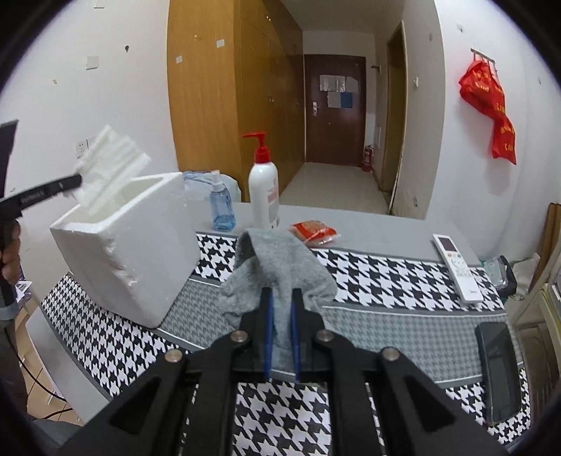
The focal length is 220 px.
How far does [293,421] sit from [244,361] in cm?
16.1

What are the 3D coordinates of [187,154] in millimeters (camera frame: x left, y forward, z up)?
(731, 1472, 654)

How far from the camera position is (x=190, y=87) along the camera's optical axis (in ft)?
3.768

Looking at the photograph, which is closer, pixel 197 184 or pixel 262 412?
pixel 262 412

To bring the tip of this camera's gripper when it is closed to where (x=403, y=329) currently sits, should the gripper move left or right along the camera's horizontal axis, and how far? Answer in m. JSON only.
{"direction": "right", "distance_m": 0.158}

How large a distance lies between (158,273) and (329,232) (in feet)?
0.952

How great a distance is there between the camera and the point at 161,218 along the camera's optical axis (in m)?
0.248

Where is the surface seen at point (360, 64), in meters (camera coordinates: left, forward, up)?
(-1.307, 2.471, 2.850)

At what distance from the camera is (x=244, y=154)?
1.434 m

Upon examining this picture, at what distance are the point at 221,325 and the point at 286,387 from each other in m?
0.117

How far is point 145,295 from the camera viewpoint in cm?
22.0

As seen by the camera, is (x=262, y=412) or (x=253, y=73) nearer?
(x=262, y=412)

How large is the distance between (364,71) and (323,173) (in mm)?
1986

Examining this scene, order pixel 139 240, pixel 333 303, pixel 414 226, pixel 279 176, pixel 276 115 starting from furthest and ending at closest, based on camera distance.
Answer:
1. pixel 279 176
2. pixel 276 115
3. pixel 414 226
4. pixel 333 303
5. pixel 139 240

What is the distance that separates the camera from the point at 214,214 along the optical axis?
0.431 m

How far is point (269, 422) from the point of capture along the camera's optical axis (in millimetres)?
152

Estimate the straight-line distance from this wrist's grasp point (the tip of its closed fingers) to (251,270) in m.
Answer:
0.026

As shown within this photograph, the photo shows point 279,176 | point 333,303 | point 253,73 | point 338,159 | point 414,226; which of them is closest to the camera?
point 333,303

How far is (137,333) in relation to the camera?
9.11 inches

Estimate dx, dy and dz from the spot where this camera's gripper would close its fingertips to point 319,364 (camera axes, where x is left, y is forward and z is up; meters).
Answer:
(-0.012, -0.065, -0.007)

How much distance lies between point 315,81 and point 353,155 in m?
1.478

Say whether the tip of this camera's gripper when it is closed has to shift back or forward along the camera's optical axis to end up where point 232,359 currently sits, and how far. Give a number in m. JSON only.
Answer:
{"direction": "back", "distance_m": 0.065}

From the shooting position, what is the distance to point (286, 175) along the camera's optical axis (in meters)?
2.636

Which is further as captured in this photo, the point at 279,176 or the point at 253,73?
the point at 279,176

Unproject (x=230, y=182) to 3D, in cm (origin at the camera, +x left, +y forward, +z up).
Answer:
(34.5, 142.5, 39.1)

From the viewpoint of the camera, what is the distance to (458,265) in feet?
0.941

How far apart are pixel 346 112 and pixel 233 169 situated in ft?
8.818
